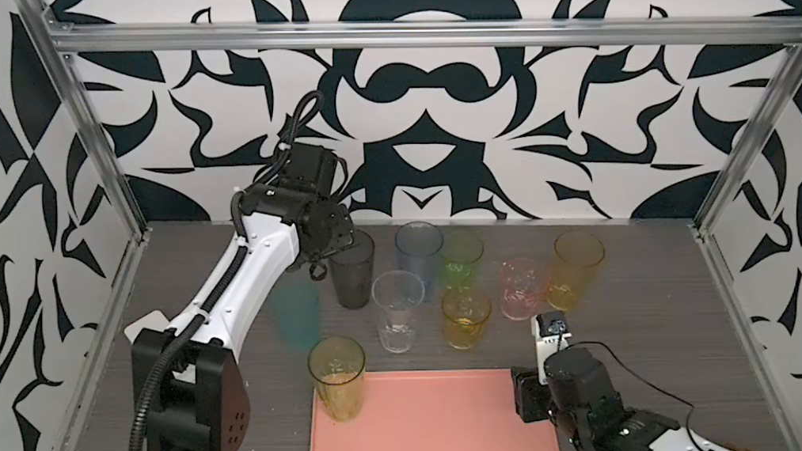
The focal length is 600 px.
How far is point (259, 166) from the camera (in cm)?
117.3
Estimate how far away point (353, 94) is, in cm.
106.6
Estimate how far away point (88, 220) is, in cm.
110.9
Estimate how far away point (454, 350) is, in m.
1.057
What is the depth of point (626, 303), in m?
1.130
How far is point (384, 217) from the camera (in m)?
1.283
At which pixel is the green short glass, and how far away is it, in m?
(461, 250), 1.077 m
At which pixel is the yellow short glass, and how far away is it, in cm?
(466, 310), 105.2 cm
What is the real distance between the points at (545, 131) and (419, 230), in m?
0.322
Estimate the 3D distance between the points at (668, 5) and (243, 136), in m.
0.757
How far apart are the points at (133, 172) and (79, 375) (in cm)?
40.5
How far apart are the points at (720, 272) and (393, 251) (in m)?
0.707
